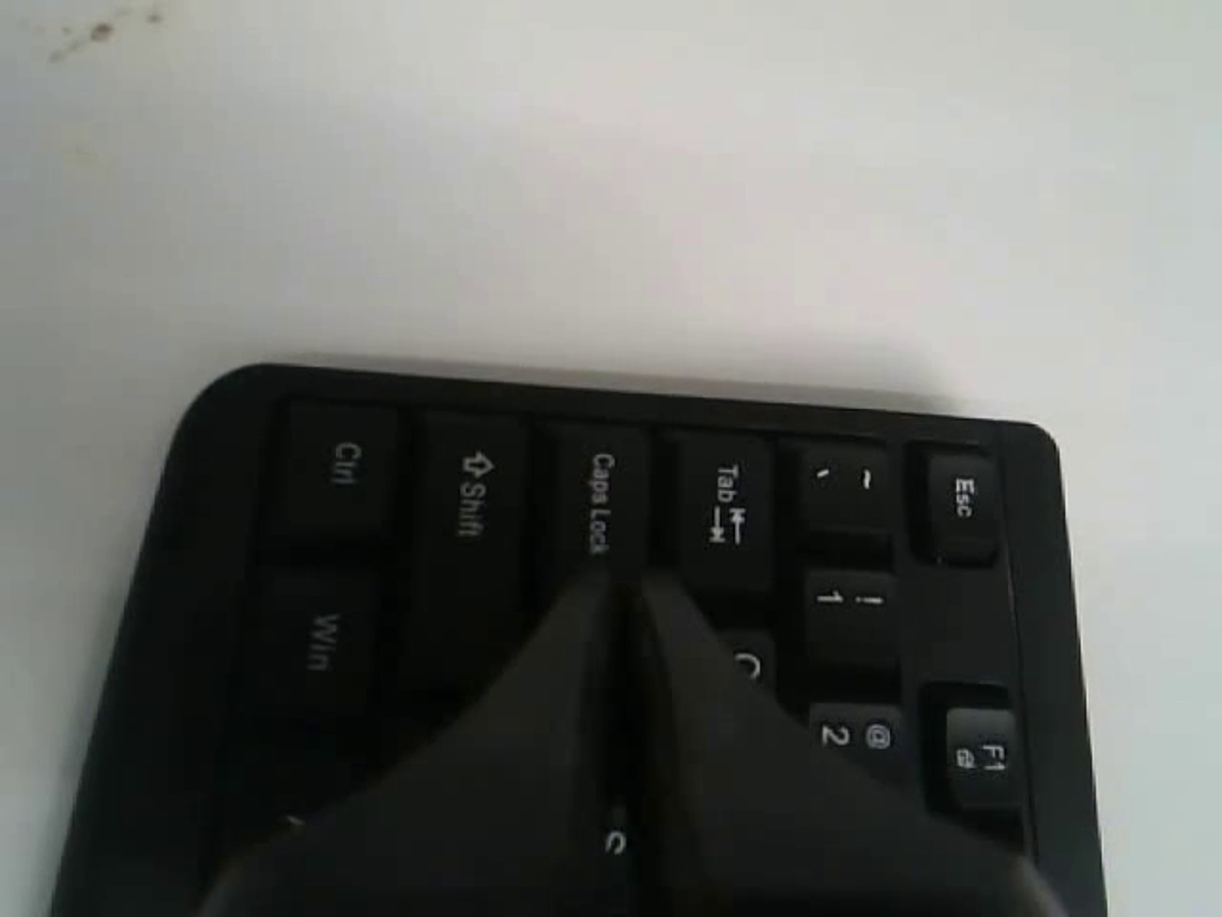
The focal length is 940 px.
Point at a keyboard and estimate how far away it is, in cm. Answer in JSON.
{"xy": [363, 539], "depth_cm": 13.3}
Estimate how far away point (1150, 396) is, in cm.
18.0
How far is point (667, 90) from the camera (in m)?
0.18
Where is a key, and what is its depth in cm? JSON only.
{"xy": [464, 625], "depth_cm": 13.1}
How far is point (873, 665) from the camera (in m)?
0.14
